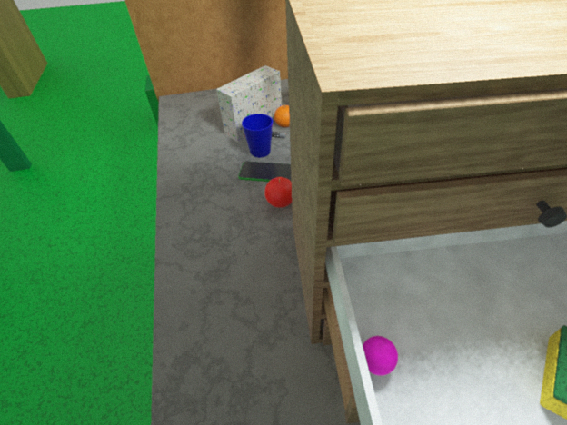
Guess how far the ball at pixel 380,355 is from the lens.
38.9 centimeters

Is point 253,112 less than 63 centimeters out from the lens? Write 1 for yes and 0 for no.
0

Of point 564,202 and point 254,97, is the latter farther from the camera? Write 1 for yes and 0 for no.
1

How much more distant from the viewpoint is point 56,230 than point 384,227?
143.7 centimeters

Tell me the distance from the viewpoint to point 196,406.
60.2 centimeters

